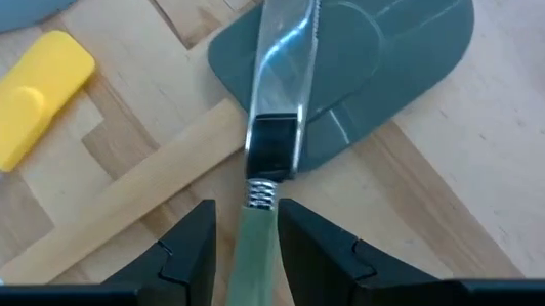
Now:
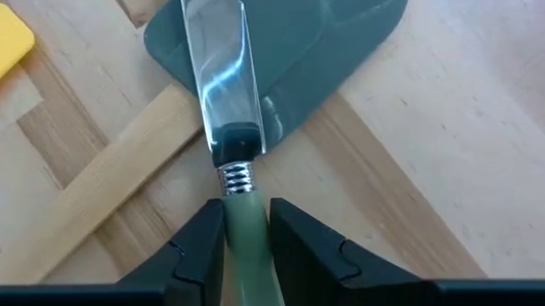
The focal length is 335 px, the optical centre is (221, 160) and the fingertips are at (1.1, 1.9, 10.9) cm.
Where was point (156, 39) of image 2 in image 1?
[218, 58]
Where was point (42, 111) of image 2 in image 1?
[104, 129]
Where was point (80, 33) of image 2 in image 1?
[133, 55]
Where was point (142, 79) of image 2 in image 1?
[197, 98]
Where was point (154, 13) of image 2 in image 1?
[211, 34]
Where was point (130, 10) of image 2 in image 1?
[181, 33]
